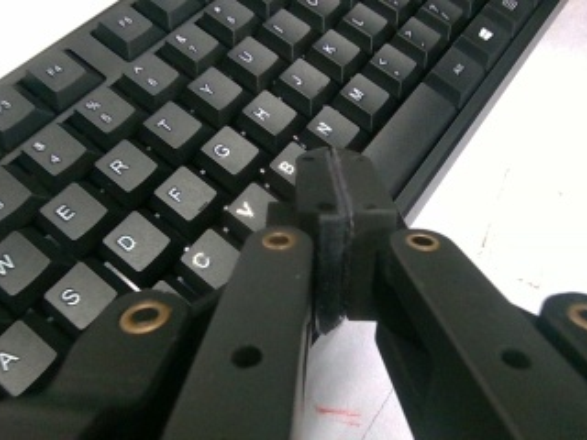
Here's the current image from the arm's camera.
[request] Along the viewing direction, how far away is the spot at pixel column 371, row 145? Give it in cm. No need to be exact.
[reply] Approximately 13 centimeters.
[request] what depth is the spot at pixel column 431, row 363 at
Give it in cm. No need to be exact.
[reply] Approximately 6 centimeters.
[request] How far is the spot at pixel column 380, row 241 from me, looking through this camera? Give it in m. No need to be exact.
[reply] Approximately 0.08 meters.
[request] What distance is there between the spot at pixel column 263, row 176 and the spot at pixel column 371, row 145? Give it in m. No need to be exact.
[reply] Approximately 0.04 meters.
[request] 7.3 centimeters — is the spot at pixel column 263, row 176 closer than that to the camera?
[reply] No.
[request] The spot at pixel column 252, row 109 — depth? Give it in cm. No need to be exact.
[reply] Approximately 13 centimeters.
